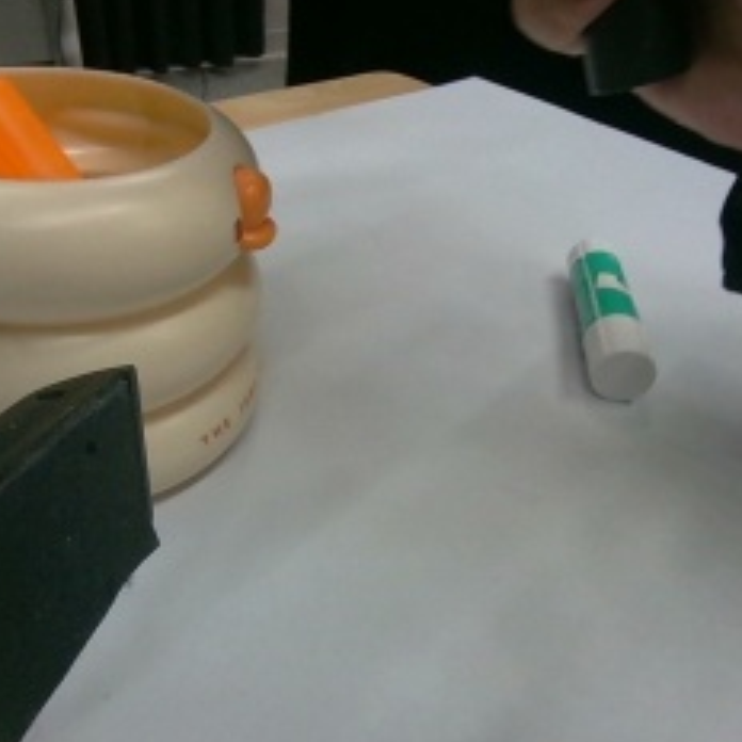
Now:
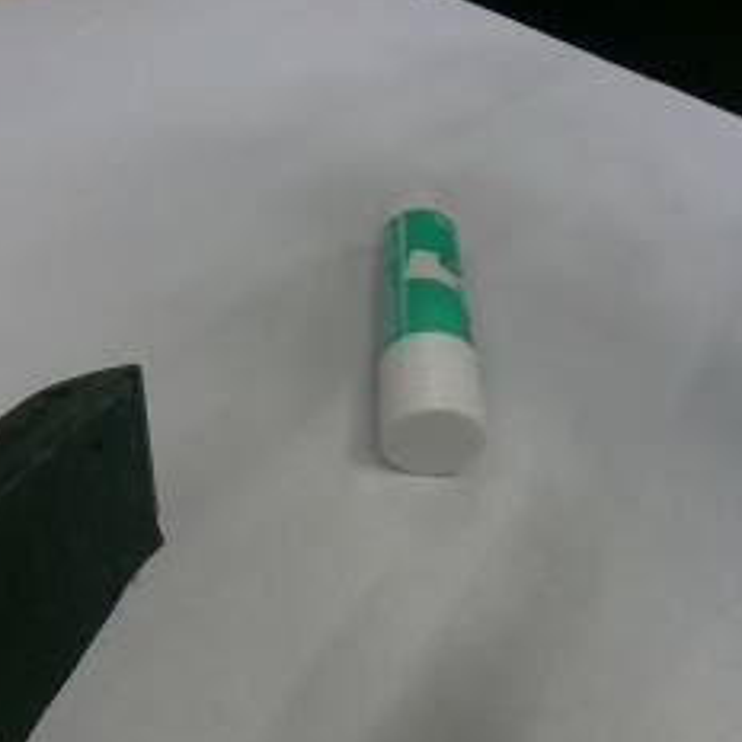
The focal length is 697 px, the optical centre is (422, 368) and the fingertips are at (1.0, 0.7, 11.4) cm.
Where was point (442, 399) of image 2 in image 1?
[628, 348]
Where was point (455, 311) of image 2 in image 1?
[629, 306]
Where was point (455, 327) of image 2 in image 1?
[629, 312]
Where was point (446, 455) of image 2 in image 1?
[630, 385]
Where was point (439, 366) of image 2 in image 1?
[624, 332]
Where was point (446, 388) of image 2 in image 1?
[630, 342]
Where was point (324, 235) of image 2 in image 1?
[522, 275]
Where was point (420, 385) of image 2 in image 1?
[613, 341]
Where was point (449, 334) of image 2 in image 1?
[626, 315]
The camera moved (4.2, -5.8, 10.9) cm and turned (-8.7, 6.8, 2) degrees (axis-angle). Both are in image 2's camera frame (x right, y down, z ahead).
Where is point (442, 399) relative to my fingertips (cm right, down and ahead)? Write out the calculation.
Same point in image 1: (628, 348)
Lens distortion: small
With the camera's turn undone = (628, 348) rotated by (8.7, -6.8, -2) degrees = (541, 237)
Disparity in y = 237 − 399 = -162 px
Pixels from centre = 237 − 368 = -131 px
Depth = (focal length × move down − pixels from centre × move ahead) ÷ disparity = (697 × (-5.8) − (-131) × 10.9) ÷ (-162) = (-4042.6 − (-1427.9)) ÷ (-162) = -2614.7 ÷ (-162) = 16.1 cm
Right of the camera = (x − centre x) × depth ÷ focal length = (442 − 422) × 16.1 ÷ 697 = 0.5 cm
Down from the camera = (y − centre y) × depth ÷ focal length = (399 − 368) × 16.1 ÷ 697 = 0.7 cm
From the fingertips = (right, down, depth) − fingertips = (0.5, 0.7, 16.1) − (1.0, 0.7, 11.4) = (-0.5, 0.0, 4.7) cm
Would the fingertips close on that exact spot? no
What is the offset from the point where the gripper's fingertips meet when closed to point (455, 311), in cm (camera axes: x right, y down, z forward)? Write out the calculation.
Same point in image 1: (629, 306)
Lens distortion: small
With the camera's turn undone = (629, 306) rotated by (8.7, -6.8, -2) degrees = (542, 194)
Disparity in y = 194 − 311 = -117 px
Pixels from centre = 194 − 368 = -174 px
Depth = (focal length × move down − pixels from centre × move ahead) ÷ disparity = (697 × (-5.8) − (-174) × 10.9) ÷ (-117) = (-4042.6 − (-1896.6)) ÷ (-117) = -2146 ÷ (-117) = 18.3 cm
Right of the camera = (x − centre x) × depth ÷ focal length = (455 − 422) × 18.3 ÷ 697 = 0.9 cm
Down from the camera = (y − centre y) × depth ÷ focal length = (311 − 368) × 18.3 ÷ 697 = -1.5 cm
From the fingertips = (right, down, depth) − fingertips = (0.9, -1.5, 18.3) − (1.0, 0.7, 11.4) = (-0.1, -2.2, 6.9) cm
Would the fingertips close on that exact spot? no
